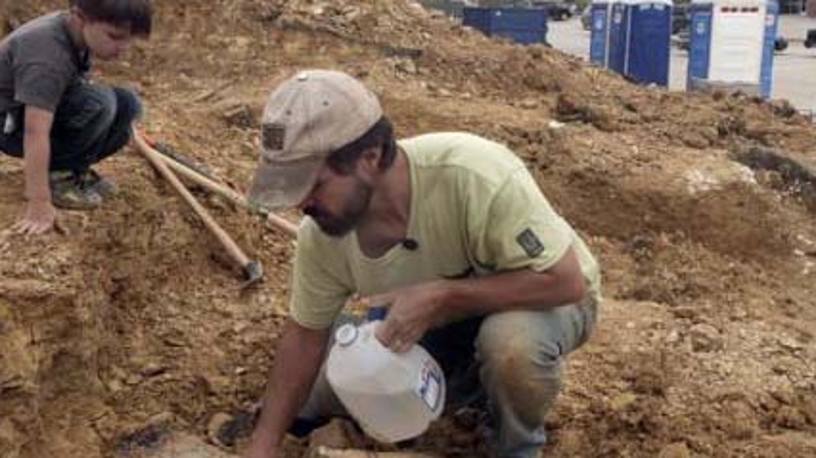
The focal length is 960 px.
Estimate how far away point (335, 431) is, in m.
2.93
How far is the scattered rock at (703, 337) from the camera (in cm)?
409.0
